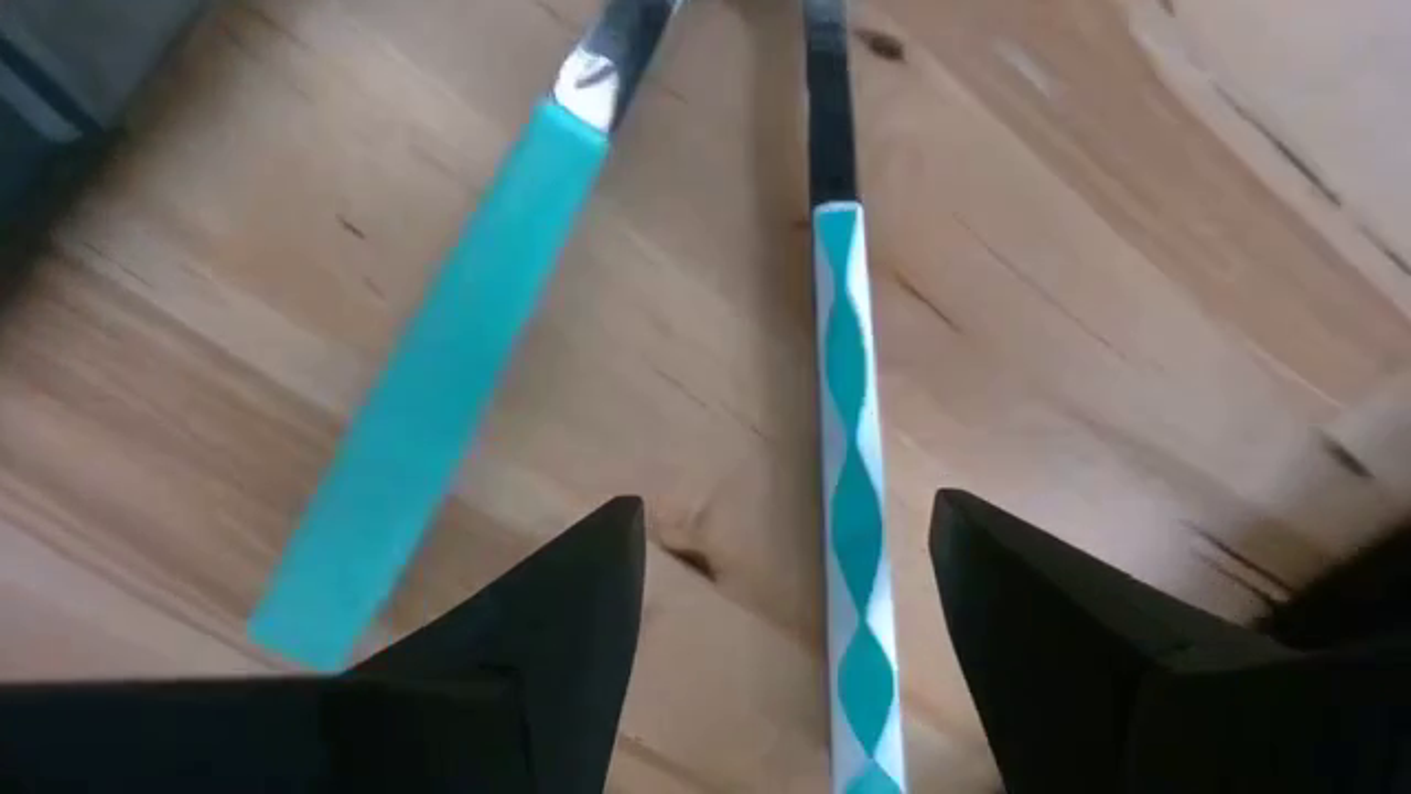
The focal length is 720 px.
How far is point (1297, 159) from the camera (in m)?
0.10
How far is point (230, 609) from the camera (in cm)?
14.3
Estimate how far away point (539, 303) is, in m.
0.11
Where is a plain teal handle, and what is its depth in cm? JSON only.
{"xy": [389, 477], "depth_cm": 11.6}
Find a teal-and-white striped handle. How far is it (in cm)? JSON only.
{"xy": [854, 404], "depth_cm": 11.3}
